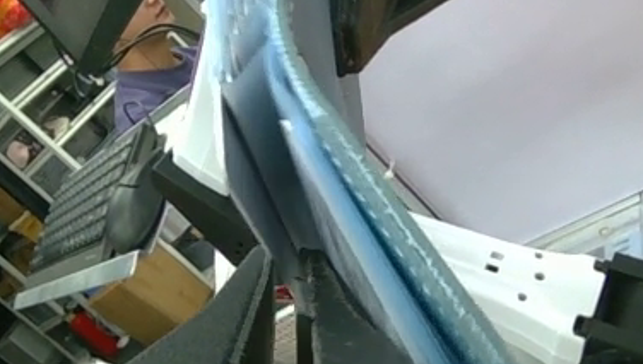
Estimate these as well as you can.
Prompt: is the camera less than 8000 millimetres away from point (98,322)
True or false?
Response: True.

Prompt: Which is the more faraway one, point (125,226) or point (19,221)?
Response: The farther one is point (19,221).

Prompt: Checking: how far is point (281,260) from my camera right now? A rough figure will do.
Response: About 125 millimetres from the camera.

Prompt: how far between point (130,317) and point (19,221)
A rough figure will do.
Response: I'd say 950 millimetres.

Prompt: What's the as-the-crow-flies distance from point (125,226) to point (585,26)? A rough figure will do.
Response: 446 millimetres

Prompt: Which is closer to where the photo was taken from, point (585,26) or point (337,342)?
Response: That would be point (337,342).

Prompt: Depth to point (130,317), please. A rough figure will do.
Response: I'd say 4318 millimetres.

